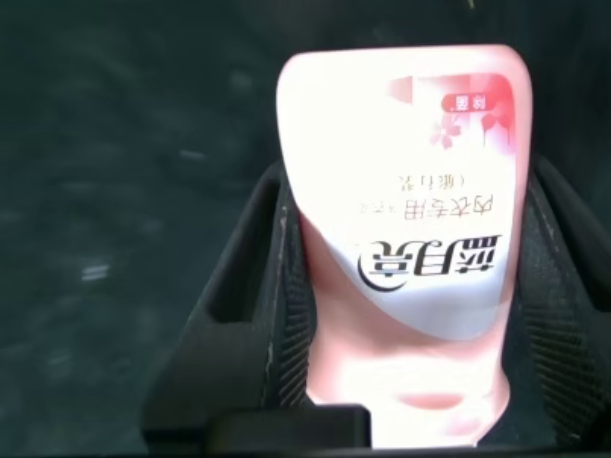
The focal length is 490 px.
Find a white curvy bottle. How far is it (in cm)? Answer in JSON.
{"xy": [405, 119], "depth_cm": 9.1}
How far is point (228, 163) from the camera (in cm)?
12.0
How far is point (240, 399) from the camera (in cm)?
6.5
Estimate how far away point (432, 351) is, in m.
0.11
